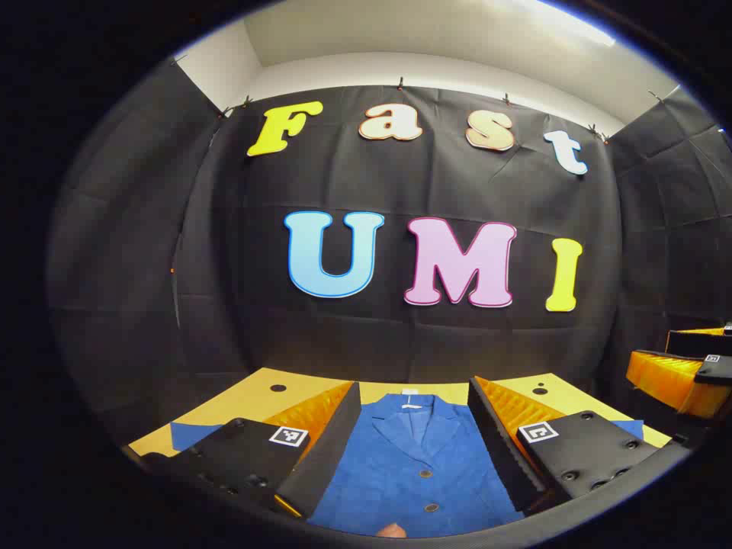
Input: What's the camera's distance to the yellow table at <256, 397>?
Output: 58.7 centimetres.
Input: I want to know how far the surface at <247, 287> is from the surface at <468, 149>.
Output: 98.0 centimetres.
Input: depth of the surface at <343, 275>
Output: 76.9 centimetres.
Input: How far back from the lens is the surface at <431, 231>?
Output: 73.9 centimetres.
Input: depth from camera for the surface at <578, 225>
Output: 62.1 centimetres.
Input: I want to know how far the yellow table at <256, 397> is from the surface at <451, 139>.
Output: 116.5 centimetres.
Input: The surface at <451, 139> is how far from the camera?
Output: 73.2 centimetres.
